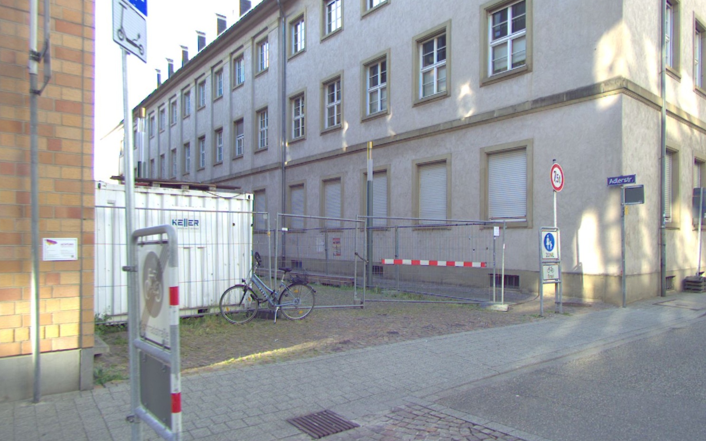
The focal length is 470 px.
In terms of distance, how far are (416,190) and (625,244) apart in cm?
670

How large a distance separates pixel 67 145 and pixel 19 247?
1043mm

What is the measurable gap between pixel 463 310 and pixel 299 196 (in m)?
13.8

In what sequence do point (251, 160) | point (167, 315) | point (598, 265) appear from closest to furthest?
1. point (167, 315)
2. point (598, 265)
3. point (251, 160)

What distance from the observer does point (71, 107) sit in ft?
14.8

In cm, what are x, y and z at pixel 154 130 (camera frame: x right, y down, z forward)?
(-1681, -732, 3861)

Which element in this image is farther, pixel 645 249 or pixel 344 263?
pixel 344 263

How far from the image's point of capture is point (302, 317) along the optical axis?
877cm

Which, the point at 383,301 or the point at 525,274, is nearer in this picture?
the point at 383,301

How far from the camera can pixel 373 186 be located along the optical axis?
60.8 ft

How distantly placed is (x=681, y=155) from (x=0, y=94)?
56.6 feet

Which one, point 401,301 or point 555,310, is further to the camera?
point 401,301

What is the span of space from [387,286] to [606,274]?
5.71 m

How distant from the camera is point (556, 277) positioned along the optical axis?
10257 mm

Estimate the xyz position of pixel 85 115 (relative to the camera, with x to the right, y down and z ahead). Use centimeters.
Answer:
(-273, -103, 463)

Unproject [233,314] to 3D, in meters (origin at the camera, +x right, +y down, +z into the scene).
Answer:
(-2.31, 1.75, 8.86)

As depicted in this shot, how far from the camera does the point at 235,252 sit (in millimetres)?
9117

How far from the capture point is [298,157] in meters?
22.1

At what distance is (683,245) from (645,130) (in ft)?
14.6

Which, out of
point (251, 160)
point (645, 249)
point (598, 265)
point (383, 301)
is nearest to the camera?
point (383, 301)

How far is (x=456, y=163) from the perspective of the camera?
15284 millimetres

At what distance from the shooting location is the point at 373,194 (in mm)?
18462

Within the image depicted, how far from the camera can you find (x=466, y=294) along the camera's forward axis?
12727 millimetres
